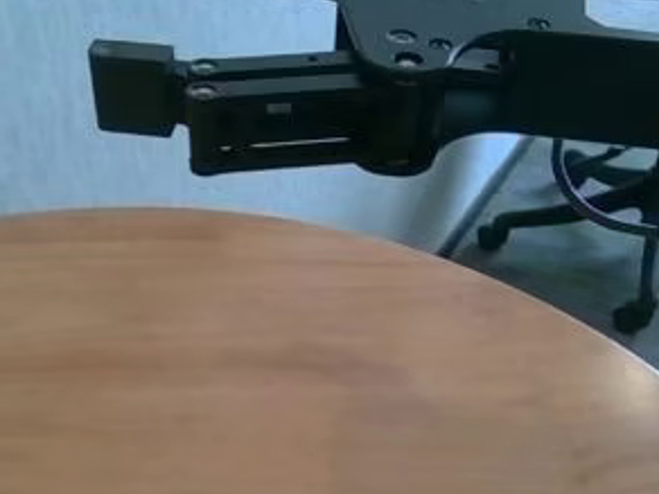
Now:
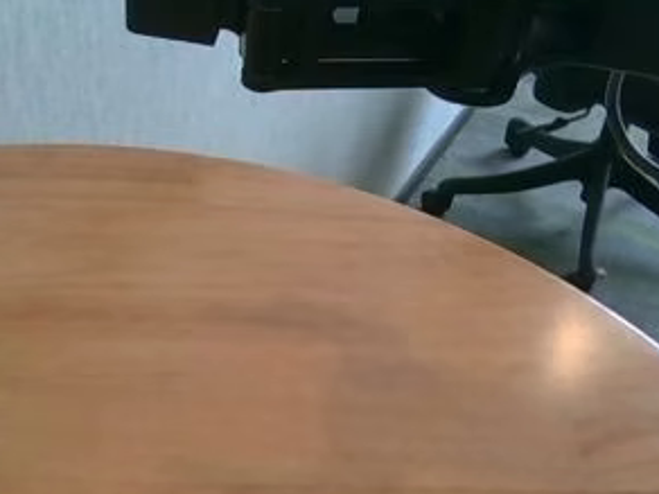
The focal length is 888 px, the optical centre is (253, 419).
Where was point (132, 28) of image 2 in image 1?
[101, 127]
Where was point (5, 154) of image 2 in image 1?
[46, 219]
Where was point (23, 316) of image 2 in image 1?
[58, 368]
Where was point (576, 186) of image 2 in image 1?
[634, 213]
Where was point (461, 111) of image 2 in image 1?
[516, 145]
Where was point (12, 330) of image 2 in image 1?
[47, 381]
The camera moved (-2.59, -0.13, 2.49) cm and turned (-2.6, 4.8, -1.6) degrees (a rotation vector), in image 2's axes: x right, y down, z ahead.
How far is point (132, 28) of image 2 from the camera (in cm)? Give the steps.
In image 1: (101, 127)
Lens distortion: small
Corrected for the turn = (101, 127) rotated by (2.6, -4.8, 1.6) degrees = (29, 71)
Shift in x = 29 - 132 = -103 px
Pixels from centre = 29 - 253 = -224 px
Depth = (focal length · move right - pixels from centre · move ahead) / shift = (888 · (-2.59) - (-224) · 2.49) / (-103) = (-2299.92 - (-557.76)) / (-103) = -1742.16 / (-103) = 16.9 cm
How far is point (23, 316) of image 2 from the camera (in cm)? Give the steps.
In image 1: (58, 368)
Lens distortion: small
Corrected for the turn = (58, 368) rotated by (2.6, -4.8, 1.6) degrees = (-20, 319)
Shift in x = -20 - 23 = -43 px
Pixels from centre = -20 - 253 = -273 px
Depth = (focal length · move right - pixels from centre · move ahead) / shift = (888 · (-2.59) - (-273) · 2.49) / (-43) = (-2299.92 - (-679.77)) / (-43) = -1620.15 / (-43) = 37.7 cm
